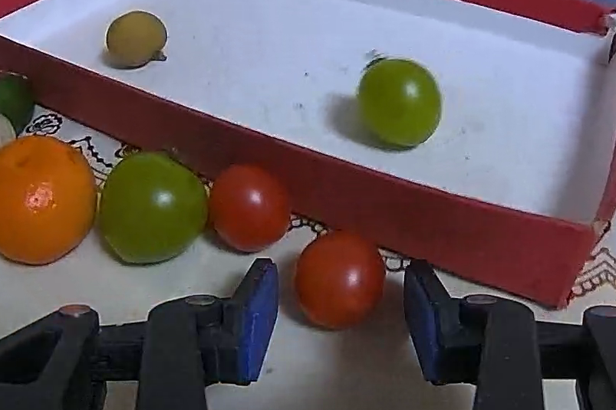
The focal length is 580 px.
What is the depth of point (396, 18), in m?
0.34
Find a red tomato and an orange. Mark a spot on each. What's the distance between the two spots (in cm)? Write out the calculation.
Red tomato: at (338, 279), depth ≈ 14.1 cm
Orange: at (35, 201), depth ≈ 16.1 cm
Difference in the image plane ≈ 9.6 cm
Depth difference = 16.1 - 14.1 = 2.0 cm
Distance = √(difference in the image plane² + depth difference²) = √(9.6² + 2.0²) = 9.8 cm
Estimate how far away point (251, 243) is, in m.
0.18
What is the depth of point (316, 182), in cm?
18.0
